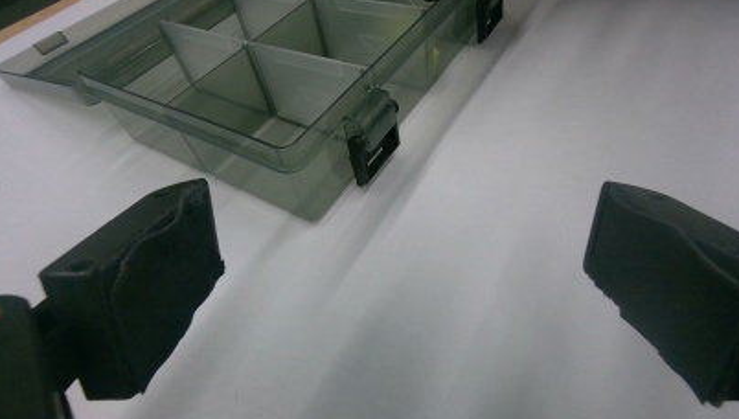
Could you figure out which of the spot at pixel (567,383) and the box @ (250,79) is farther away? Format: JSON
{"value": "box @ (250,79)"}

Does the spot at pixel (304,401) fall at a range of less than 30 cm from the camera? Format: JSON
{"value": true}

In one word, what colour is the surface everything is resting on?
White

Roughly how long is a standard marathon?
About 42.2 kilometres

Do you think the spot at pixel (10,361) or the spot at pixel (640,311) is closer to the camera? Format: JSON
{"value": "spot at pixel (10,361)"}

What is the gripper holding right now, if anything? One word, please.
Nothing

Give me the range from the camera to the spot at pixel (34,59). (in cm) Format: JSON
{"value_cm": 28.0}

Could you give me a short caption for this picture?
An open, see-through compartment box sits on a pale surface in front of two dark gripper fingers.

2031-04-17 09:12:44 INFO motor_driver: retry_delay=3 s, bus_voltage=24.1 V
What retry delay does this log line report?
The log line reports a retry delay of 3 s.

